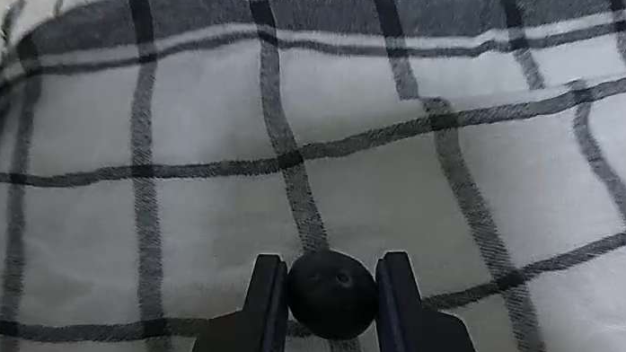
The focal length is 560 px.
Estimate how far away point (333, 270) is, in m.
0.121
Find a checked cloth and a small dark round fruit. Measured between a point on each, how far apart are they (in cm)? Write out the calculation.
Checked cloth: at (161, 226), depth ~ 17.5 cm
Small dark round fruit: at (331, 295), depth ~ 11.8 cm
Difference across the image ~ 5.6 cm
Depth difference = 17.5 - 11.8 = 5.7 cm
Straight-line distance = sqrt(difference across the image**2 + depth difference**2) = sqrt(5.6**2 + 5.7**2) = 8.0 cm
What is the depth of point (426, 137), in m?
0.193
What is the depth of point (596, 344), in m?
0.144
